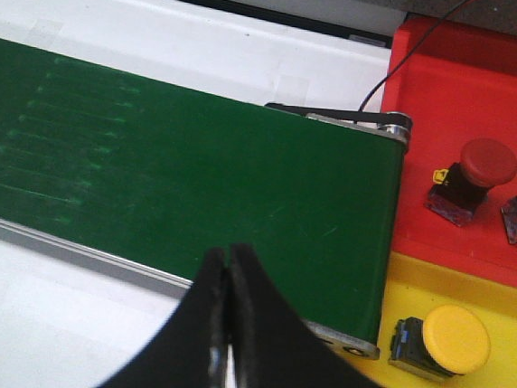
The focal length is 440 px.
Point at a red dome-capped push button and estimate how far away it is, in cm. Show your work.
Position in the image: (487, 161)
Endpoints: (488, 138), (488, 187)
Span in pixels = 187 - 138 = 49 px
Physical span ≈ 3.6 cm
Depth = focal length · physical span / span in pixels = 440 · 3.6 / 49 = 32.3 cm
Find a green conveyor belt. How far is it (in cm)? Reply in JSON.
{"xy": [148, 171], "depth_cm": 32.4}
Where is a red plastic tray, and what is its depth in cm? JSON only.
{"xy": [455, 87], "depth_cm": 44.2}
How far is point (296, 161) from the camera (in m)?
0.327
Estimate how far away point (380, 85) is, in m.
0.411
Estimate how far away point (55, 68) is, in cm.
37.2
